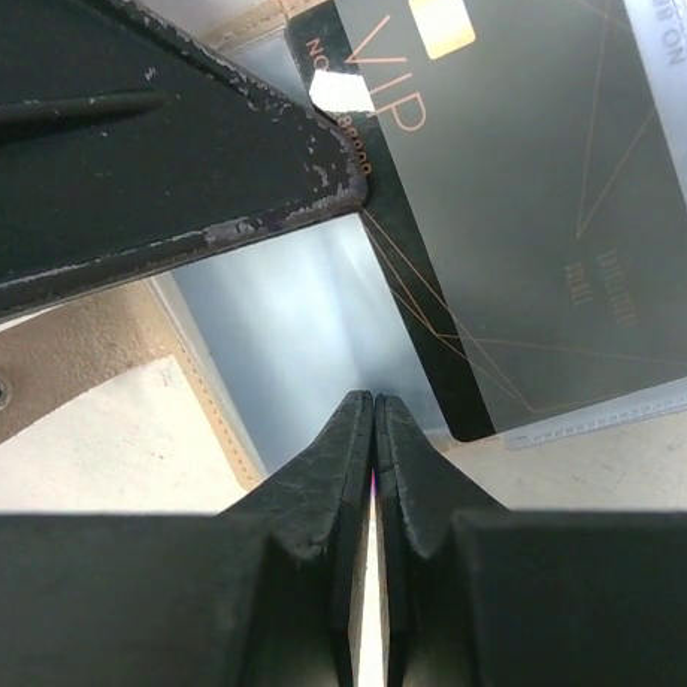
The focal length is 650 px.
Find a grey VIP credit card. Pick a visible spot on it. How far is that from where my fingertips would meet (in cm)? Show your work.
Where the fingertips would meet: at (371, 407), depth ≈ 14.9 cm
Grey VIP credit card: at (471, 67), depth ≈ 11.5 cm
Ahead = object depth - fingertip depth = 11.5 - 14.9 = -3.4 cm
Right of the fingertips ≈ 1.8 cm
Down from the fingertips ≈ -6.4 cm
Straight-line distance = √(ahead² + right² + down²) = √((-3.4)² + 1.8² + (-6.4)²) = 7.5 cm
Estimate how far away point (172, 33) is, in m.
0.096
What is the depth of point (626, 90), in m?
0.111
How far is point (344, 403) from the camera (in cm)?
13.2
